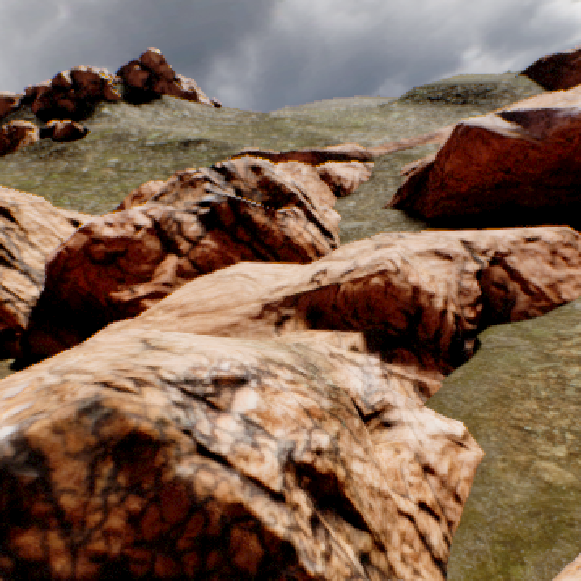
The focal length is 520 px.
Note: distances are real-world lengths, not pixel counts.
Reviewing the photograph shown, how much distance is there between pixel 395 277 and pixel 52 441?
1359cm

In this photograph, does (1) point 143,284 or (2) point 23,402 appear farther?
(1) point 143,284

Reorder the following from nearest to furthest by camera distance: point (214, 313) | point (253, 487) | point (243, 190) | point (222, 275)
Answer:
point (253, 487) → point (214, 313) → point (222, 275) → point (243, 190)

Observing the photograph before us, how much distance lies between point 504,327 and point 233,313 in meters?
10.8

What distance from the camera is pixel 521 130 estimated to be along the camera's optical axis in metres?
30.8

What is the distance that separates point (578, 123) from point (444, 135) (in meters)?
26.0

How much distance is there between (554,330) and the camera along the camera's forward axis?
1979 centimetres

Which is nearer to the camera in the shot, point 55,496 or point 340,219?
point 55,496

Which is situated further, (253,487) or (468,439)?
(468,439)

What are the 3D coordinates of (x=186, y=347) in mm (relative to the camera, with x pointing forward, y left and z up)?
(10465, 2043, -1183)

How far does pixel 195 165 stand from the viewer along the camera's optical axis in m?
57.1

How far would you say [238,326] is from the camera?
19.5 meters

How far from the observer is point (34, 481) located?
7058 millimetres

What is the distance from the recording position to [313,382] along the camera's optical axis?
1152 cm

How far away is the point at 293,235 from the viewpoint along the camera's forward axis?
29.0 metres

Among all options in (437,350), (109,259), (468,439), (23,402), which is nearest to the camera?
(23,402)

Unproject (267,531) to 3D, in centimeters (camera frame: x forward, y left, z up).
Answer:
(727, 34, -359)

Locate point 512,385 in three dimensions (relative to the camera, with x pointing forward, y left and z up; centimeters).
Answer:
(1650, -741, -319)

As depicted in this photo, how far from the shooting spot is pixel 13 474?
7025mm

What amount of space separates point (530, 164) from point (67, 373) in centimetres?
2913

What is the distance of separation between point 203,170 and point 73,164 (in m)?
36.4

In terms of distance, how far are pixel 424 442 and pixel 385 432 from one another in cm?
110

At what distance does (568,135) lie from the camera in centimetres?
2911
